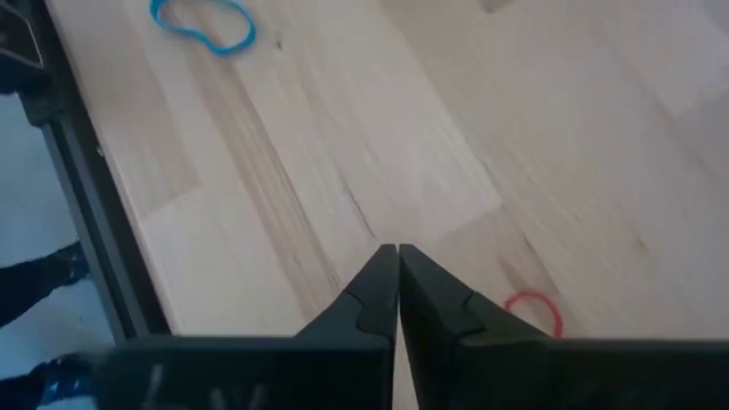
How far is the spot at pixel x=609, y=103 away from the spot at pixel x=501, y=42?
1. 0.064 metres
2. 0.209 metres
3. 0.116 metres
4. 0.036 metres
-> 1
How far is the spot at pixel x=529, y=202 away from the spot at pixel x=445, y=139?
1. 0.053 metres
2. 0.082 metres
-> 1
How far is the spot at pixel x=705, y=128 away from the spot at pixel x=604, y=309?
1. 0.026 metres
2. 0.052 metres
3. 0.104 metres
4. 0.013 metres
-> 3
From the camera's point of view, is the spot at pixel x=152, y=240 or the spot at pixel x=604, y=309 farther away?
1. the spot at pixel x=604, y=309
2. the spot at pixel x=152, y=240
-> 2
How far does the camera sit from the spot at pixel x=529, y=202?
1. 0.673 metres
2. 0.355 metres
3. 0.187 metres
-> 3
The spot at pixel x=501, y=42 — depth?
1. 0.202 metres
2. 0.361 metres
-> 1
